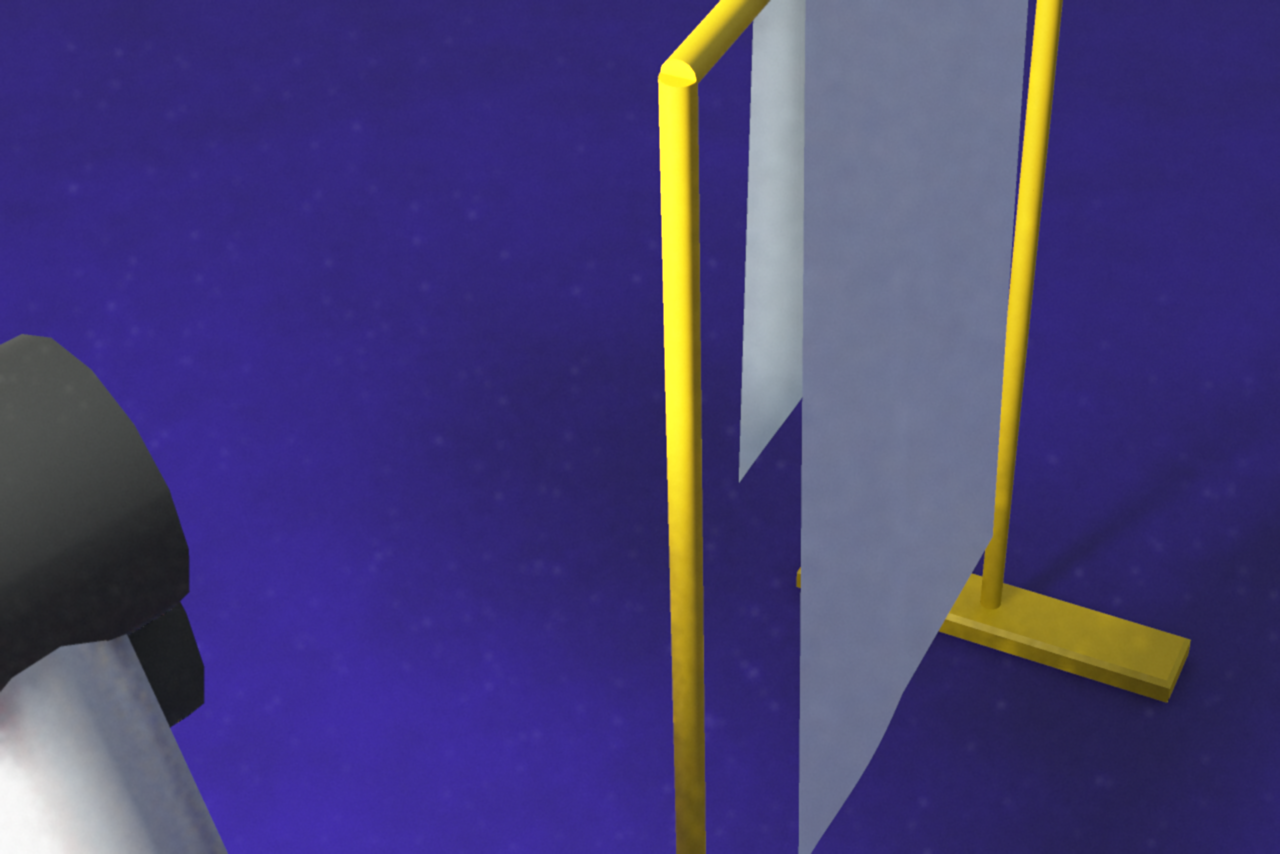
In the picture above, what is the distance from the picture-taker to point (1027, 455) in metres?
1.056

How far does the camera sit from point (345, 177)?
4.074 ft

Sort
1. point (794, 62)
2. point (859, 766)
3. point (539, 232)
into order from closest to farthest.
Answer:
point (794, 62) < point (859, 766) < point (539, 232)

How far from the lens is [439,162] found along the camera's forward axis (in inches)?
49.23

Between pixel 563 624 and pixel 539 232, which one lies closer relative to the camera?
pixel 563 624

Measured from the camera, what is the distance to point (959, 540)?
82.4cm

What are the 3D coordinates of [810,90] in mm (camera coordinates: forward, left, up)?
(569, -41, 81)

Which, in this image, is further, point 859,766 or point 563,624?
point 563,624

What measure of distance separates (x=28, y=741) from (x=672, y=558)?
18.6cm

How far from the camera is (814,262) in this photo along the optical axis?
0.606 meters

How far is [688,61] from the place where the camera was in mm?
507

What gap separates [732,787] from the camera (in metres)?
0.910

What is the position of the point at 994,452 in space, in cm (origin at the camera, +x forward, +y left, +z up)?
(83.8, -12.6, -0.9)

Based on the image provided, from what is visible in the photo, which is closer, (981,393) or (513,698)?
(981,393)

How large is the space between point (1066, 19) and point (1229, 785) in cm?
57.8

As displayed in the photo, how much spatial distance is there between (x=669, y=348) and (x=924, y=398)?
0.199 m

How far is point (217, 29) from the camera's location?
1.363m

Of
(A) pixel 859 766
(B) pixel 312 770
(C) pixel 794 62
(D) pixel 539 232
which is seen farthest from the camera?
(D) pixel 539 232

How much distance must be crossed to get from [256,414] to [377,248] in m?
0.138

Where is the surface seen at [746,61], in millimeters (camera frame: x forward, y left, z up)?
(1321, -60, 205)

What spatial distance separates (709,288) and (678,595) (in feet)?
1.859

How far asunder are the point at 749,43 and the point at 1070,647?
0.508 meters

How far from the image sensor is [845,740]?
75.4cm
